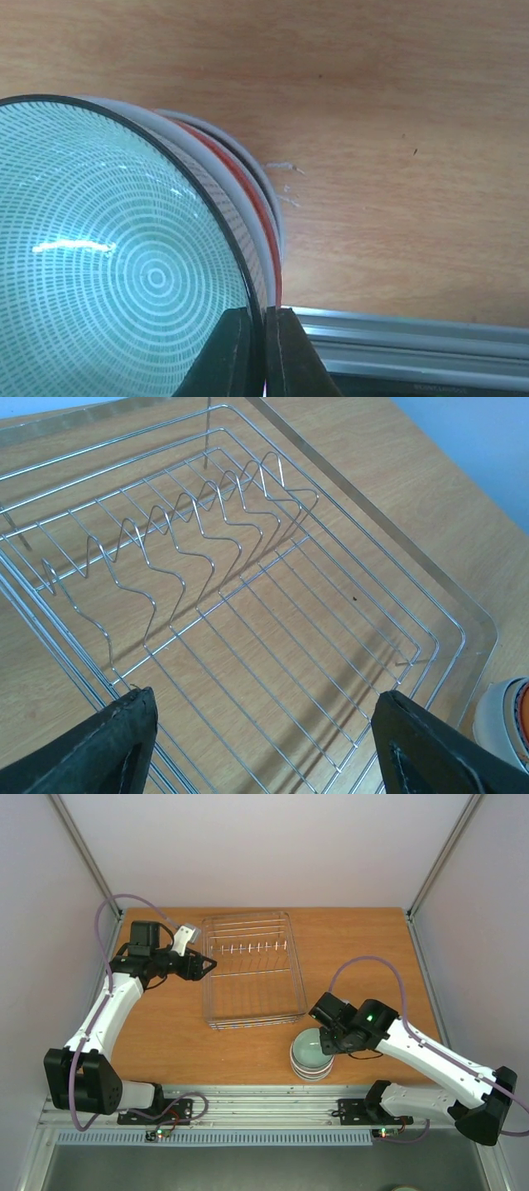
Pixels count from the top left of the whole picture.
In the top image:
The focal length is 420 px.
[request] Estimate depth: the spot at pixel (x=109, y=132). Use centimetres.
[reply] Estimated at 11.5 centimetres.
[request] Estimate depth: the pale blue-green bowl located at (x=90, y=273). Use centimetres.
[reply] Estimated at 14.6 centimetres.
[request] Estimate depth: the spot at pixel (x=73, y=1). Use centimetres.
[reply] Estimated at 21.5 centimetres.
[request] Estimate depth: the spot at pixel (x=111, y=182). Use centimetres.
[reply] Estimated at 13.4 centimetres.
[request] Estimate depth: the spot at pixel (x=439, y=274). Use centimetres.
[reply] Estimated at 25.4 centimetres.
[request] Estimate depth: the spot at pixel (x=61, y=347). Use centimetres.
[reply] Estimated at 13.9 centimetres.
